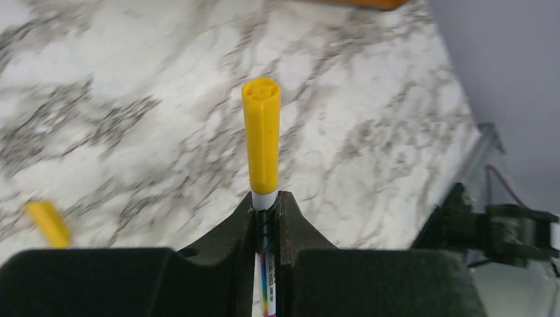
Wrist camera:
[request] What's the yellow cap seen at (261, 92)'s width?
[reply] It measures about 1.1 cm.
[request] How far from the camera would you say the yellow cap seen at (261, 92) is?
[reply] Close to 8.7 cm.
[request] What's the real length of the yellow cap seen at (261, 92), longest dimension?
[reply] It comes to about 4.2 cm.
